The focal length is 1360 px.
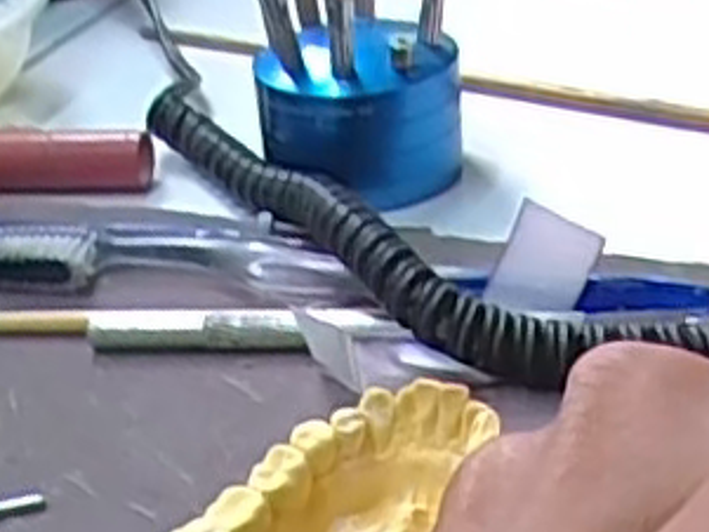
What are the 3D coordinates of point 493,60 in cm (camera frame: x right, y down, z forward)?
(6.4, -9.6, 63.4)

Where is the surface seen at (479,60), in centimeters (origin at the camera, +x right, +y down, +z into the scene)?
(5.8, -9.6, 63.3)

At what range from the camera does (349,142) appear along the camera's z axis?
37.4 centimetres

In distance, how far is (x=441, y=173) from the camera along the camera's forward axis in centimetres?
37.9

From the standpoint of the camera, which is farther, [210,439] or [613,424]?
[210,439]

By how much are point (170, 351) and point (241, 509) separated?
8.8 centimetres

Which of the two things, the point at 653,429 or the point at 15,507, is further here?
the point at 15,507

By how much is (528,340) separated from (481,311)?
0.01 meters

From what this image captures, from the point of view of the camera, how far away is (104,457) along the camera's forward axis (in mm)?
283

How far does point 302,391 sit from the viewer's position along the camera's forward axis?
0.995ft

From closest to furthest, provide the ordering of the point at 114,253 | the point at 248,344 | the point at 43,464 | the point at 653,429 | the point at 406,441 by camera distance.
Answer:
the point at 653,429 < the point at 406,441 < the point at 43,464 < the point at 248,344 < the point at 114,253

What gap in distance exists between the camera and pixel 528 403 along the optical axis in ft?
0.97

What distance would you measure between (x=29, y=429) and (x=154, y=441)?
30 mm

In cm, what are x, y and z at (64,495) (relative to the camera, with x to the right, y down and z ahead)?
(-5.9, 4.7, 27.3)

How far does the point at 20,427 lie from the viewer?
296 millimetres

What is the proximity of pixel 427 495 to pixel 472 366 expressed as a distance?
0.06 m

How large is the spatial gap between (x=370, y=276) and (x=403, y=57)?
0.08 meters

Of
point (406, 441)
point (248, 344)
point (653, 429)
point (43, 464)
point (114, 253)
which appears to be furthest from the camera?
point (114, 253)

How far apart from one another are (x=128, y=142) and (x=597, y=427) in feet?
0.94

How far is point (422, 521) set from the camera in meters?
0.24

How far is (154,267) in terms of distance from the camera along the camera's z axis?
1.150 ft

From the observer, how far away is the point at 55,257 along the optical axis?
343mm

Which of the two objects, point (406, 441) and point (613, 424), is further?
point (406, 441)
